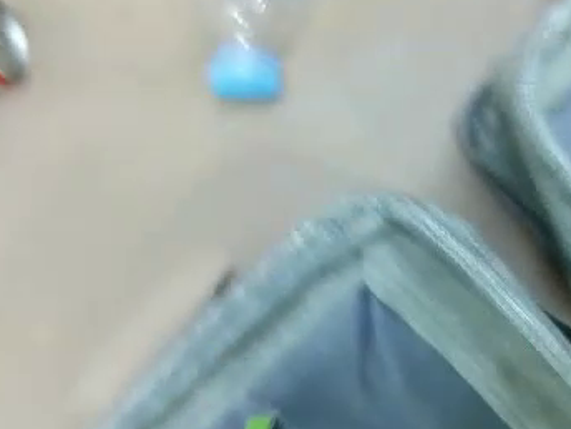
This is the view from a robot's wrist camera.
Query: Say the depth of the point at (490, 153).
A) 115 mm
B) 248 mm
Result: B) 248 mm
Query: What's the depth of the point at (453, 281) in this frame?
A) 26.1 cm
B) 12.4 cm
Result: A) 26.1 cm
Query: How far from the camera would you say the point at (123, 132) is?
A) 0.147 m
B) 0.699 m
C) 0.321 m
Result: C) 0.321 m
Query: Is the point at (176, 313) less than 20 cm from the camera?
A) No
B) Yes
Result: A) No
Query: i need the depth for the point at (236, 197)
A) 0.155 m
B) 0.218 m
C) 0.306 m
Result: C) 0.306 m
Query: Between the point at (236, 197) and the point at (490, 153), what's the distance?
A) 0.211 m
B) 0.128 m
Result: B) 0.128 m
